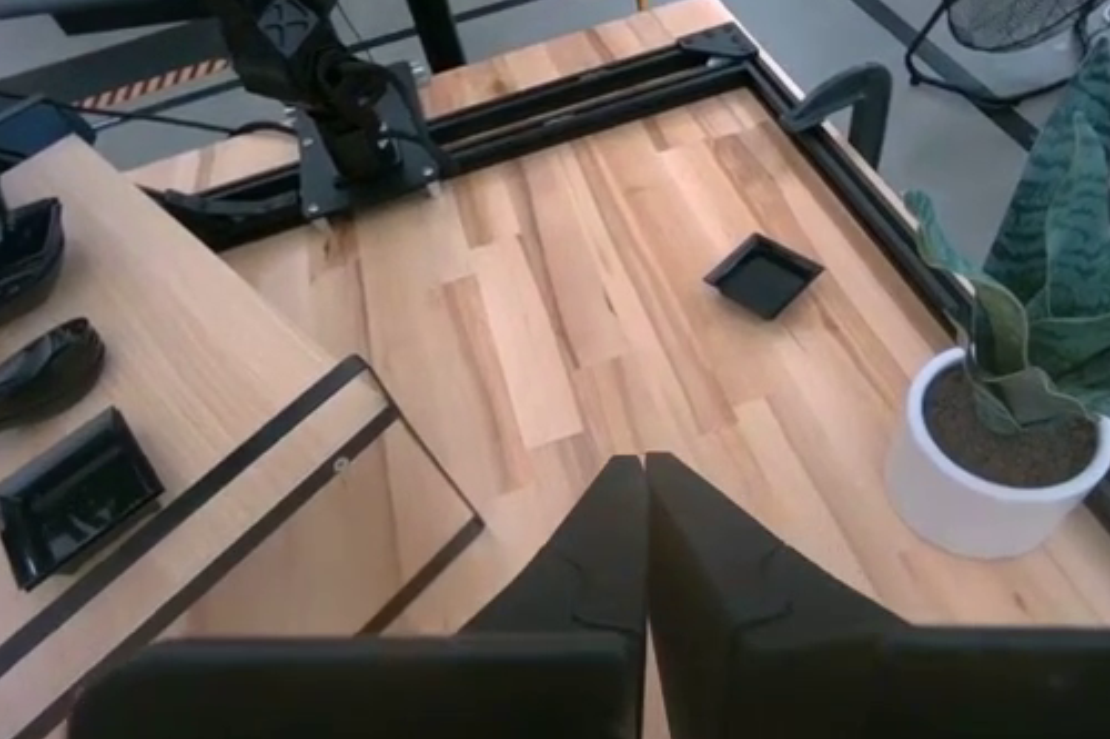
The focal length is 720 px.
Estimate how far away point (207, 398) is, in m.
0.35
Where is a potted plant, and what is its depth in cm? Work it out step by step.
Pixel: (1093, 291)
Edge pixels: (1088, 56), (1088, 491)
Size in the image = 491 - 56 = 435 px
Physical size: about 19.3 cm
Distance from the camera = focal length * physical size / size in the image = 720 * 19.3 / 435 = 31.9 cm
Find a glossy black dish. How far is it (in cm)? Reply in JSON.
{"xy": [85, 489], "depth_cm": 31.3}
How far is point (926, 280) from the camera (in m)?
0.49
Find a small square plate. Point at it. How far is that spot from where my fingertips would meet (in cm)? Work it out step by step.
Where the fingertips would meet: pixel (645, 485), depth: about 10.9 cm
Small square plate: pixel (767, 271), depth: about 53.1 cm
Ahead = object depth - fingertip depth = 53.1 - 10.9 = 42.2 cm
Right of the fingertips: about 13.1 cm
Down from the fingertips: about -8.6 cm
Distance = sqrt(ahead^2 + right^2 + down^2) = sqrt(42.2^2 + 13.1^2 + (-8.6)^2) = 45.0 cm
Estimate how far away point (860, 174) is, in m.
0.56
